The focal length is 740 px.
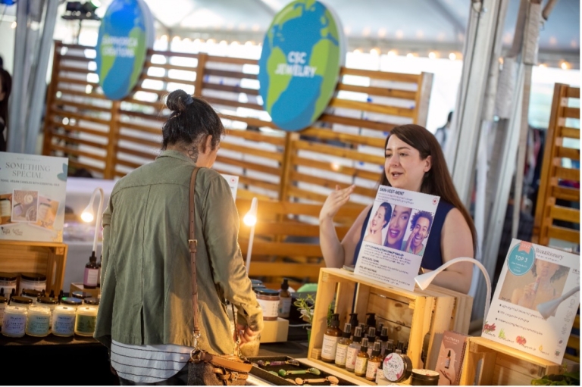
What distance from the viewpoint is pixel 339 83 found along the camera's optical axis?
21.2ft

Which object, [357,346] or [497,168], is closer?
[357,346]

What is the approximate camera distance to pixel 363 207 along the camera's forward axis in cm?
625

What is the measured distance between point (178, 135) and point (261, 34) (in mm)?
8889

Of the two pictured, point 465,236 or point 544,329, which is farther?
point 465,236

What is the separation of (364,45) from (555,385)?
7.89 meters

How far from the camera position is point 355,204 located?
6422 millimetres

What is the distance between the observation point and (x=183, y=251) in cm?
222

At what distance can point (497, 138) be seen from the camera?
5.32m

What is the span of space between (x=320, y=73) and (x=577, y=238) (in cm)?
262

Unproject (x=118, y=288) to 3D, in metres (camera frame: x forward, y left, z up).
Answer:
(2.31, 0.54, -0.30)

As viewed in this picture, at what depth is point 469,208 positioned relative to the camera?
17.0ft

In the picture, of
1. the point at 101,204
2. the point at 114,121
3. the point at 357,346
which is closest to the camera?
the point at 357,346

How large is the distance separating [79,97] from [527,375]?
9448mm

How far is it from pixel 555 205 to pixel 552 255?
9.36 ft

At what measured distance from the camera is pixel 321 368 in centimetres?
284

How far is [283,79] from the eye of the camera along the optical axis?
6.71 m

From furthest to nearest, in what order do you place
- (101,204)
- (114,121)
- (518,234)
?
(114,121) → (518,234) → (101,204)

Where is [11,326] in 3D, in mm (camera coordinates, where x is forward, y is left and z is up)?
(2865, 1086, -516)

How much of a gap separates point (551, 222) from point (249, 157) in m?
3.89

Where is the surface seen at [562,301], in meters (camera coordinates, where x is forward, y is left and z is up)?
(2.34, -0.86, -0.34)

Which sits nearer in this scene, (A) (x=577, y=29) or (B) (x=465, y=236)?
(B) (x=465, y=236)

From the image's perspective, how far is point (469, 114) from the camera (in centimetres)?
491
